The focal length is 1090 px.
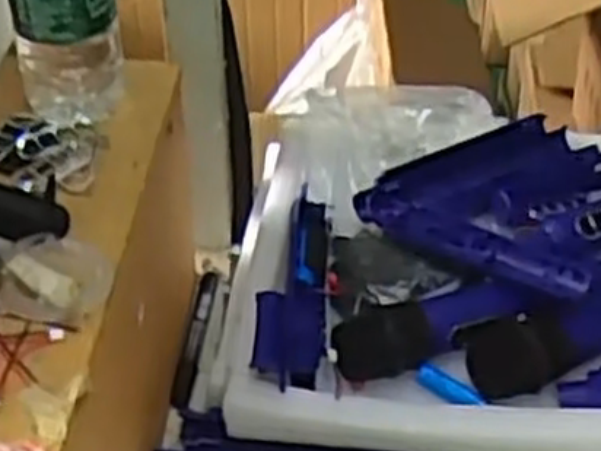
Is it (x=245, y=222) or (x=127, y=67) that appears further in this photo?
(x=245, y=222)

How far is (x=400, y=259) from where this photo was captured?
773 millimetres

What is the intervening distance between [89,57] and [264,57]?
86.4cm

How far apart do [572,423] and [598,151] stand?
10.27 inches

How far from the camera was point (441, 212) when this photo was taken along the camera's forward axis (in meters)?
0.788

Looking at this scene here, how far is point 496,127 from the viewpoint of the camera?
0.855 metres

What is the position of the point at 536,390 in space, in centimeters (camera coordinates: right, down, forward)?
(15.3, 10.7, 70.9)

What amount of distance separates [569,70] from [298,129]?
1.101 metres

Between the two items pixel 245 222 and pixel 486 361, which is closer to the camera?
pixel 486 361

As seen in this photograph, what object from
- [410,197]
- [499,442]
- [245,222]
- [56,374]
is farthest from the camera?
[245,222]

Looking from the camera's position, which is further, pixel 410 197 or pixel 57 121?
pixel 410 197

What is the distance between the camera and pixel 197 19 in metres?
0.816

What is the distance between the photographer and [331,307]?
0.753m

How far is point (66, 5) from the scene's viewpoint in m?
0.662

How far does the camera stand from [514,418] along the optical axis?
0.687 metres

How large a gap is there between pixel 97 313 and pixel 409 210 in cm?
28.9

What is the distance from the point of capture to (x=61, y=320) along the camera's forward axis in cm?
57.4

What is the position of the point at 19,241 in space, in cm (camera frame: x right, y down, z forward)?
(-15.8, 0.9, 61.7)

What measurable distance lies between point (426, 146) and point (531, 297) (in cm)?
20.9

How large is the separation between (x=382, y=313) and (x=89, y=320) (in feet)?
0.752

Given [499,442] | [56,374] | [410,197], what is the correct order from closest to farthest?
[56,374] < [499,442] < [410,197]

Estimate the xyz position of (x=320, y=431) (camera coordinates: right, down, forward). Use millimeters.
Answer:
(13, 133, 707)

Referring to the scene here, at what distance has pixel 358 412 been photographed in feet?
2.248
